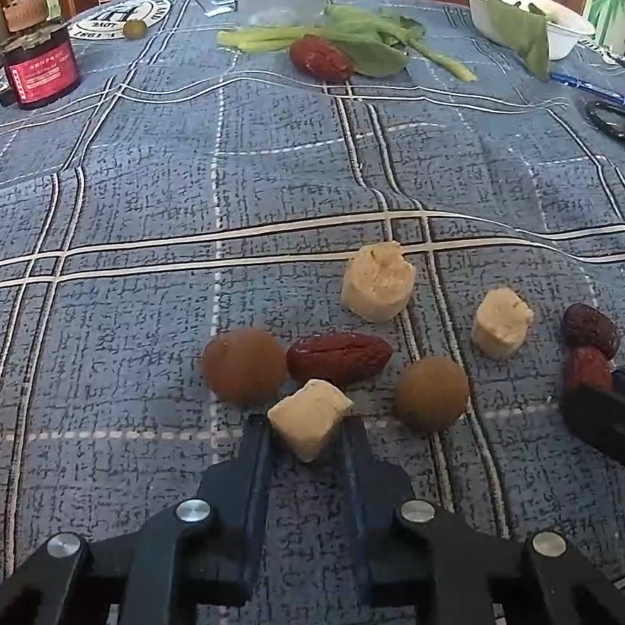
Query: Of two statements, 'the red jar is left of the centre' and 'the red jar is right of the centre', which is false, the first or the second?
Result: the second
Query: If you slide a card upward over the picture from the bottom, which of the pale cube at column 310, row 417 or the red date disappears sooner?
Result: the pale cube
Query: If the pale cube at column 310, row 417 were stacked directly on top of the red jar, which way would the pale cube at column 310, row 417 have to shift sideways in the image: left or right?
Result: left
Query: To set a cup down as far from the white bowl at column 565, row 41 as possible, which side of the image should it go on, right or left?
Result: left
